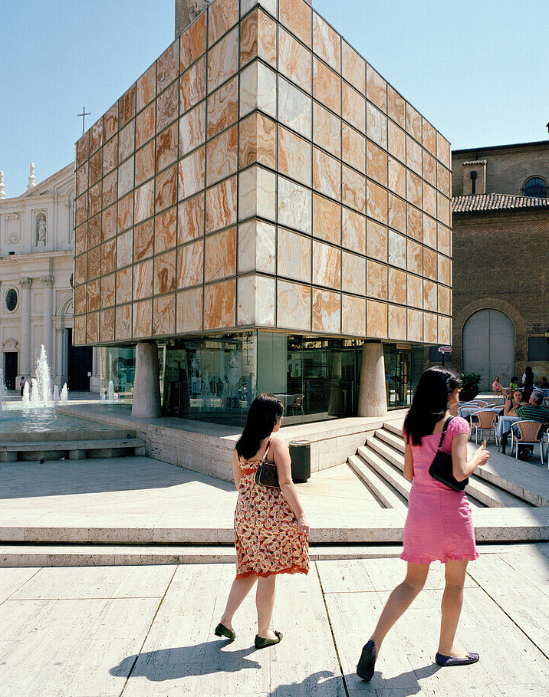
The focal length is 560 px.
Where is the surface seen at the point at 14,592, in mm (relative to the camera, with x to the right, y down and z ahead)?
(-2406, 2253, 5202)

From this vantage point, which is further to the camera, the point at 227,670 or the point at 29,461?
the point at 29,461

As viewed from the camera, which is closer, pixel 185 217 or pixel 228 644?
pixel 228 644

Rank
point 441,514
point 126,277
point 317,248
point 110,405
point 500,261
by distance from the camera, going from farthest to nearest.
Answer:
point 500,261
point 110,405
point 126,277
point 317,248
point 441,514

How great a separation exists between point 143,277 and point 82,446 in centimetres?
492

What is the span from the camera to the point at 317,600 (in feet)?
16.4

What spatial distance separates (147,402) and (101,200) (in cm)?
698

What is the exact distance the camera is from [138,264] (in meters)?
16.1

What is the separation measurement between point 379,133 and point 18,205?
37.4m

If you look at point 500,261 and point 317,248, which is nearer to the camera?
point 317,248

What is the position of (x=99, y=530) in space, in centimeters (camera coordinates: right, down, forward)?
(-198, 206, 637)

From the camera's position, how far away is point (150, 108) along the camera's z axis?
51.7 feet

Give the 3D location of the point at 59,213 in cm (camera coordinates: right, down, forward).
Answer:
(-1678, -1052, 4382)

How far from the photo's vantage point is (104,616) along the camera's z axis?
467cm

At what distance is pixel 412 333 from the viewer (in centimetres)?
1839

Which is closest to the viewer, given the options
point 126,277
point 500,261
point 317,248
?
point 317,248

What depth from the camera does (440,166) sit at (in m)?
20.6

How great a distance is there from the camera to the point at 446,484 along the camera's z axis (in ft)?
11.7

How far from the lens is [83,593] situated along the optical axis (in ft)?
17.0

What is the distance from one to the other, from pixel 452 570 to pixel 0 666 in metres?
3.12

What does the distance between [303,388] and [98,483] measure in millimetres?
5529

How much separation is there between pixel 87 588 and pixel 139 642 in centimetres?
130

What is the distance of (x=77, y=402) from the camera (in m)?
26.2
